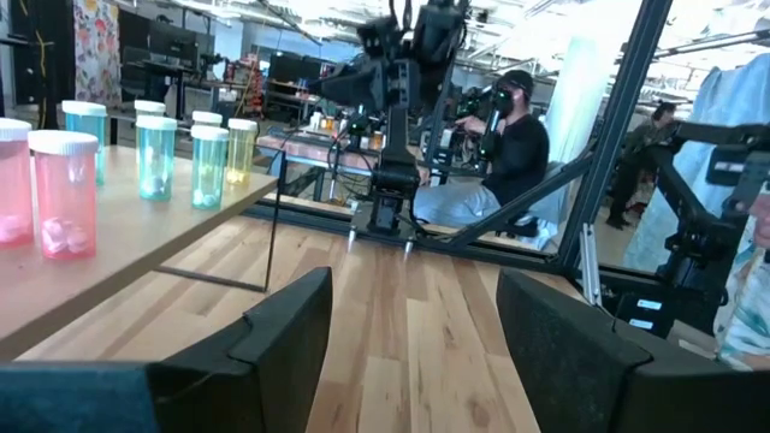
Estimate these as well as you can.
- Tool tip up/down in camera frame to the pink bottle @ (x=65, y=149): Up
